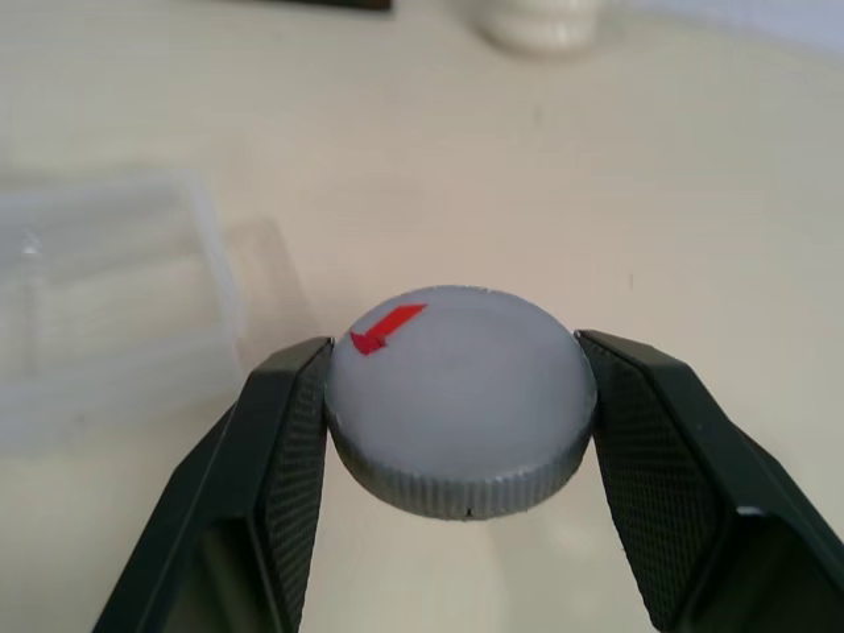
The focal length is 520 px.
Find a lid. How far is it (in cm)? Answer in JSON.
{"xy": [459, 394], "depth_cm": 8.6}
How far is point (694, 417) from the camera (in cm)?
6.7
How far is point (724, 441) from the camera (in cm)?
6.4
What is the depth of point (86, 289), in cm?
24.0
